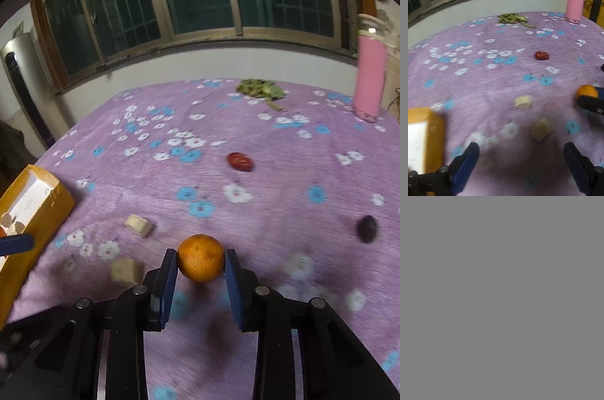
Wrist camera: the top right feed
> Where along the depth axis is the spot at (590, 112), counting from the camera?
About 0.154 m
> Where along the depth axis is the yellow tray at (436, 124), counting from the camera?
About 0.148 m
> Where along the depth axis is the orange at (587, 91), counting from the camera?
About 0.131 m
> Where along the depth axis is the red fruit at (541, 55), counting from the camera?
About 0.226 m
